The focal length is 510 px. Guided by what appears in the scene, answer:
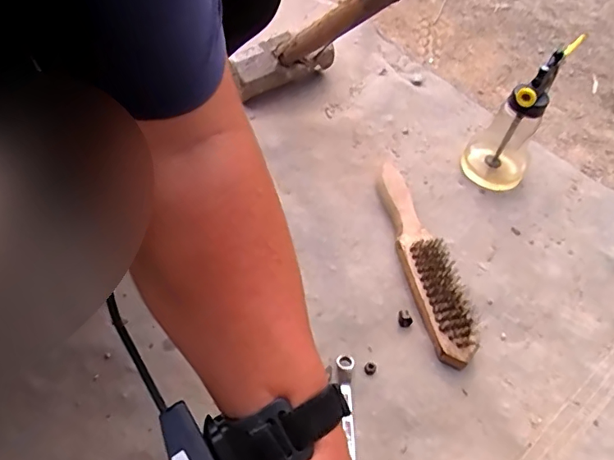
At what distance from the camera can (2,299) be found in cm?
49.7

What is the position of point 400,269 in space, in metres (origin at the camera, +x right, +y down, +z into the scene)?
(0.101, 0.043, 0.554)

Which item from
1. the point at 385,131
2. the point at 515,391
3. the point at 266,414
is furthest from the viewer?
the point at 385,131

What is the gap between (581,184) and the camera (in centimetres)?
64.0

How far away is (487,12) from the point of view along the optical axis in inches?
35.16

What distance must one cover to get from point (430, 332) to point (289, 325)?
26.3 centimetres

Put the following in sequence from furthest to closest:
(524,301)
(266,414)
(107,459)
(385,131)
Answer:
(385,131), (524,301), (107,459), (266,414)

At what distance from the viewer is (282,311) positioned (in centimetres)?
27.9

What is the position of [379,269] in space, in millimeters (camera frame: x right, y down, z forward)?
(79, 42, 556)

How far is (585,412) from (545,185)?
11.18 inches

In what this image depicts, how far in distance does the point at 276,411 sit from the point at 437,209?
1.315 feet

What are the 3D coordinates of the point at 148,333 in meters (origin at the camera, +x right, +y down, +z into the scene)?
(-0.157, 0.103, 0.508)

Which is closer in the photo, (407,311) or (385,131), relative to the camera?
(407,311)

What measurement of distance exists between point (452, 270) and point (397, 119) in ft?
0.917

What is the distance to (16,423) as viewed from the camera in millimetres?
448

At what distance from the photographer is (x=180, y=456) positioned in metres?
0.285

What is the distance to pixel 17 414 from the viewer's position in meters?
0.452

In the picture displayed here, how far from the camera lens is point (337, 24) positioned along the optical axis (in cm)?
55.7

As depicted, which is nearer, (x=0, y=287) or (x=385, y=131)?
(x=0, y=287)

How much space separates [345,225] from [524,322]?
0.219 metres

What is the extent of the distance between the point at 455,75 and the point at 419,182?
0.237 m

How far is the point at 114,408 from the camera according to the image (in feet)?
1.507
